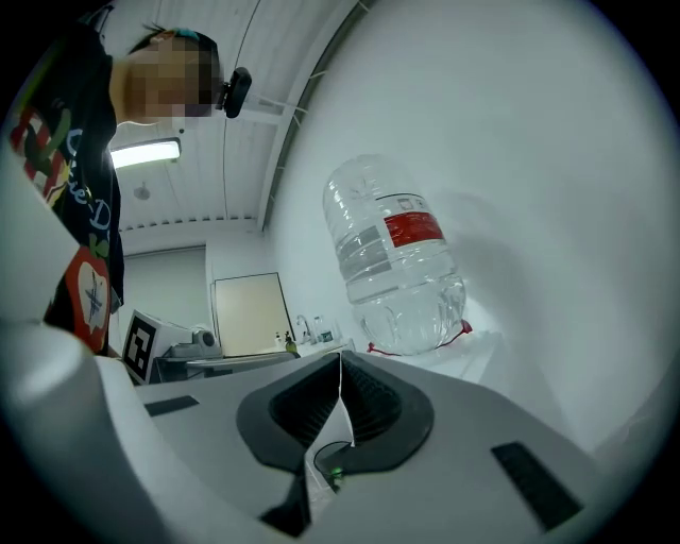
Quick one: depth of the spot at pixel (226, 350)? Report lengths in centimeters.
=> 146.4 centimeters from the camera.
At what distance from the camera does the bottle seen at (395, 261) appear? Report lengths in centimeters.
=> Roughly 24.4 centimeters.
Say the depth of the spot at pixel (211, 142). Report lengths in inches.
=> It's 42.1 inches away.
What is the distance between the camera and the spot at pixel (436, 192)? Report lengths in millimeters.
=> 412 millimeters from the camera.
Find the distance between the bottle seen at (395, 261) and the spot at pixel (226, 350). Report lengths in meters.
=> Best guess: 2.041 meters.
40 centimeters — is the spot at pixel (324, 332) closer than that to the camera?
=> no
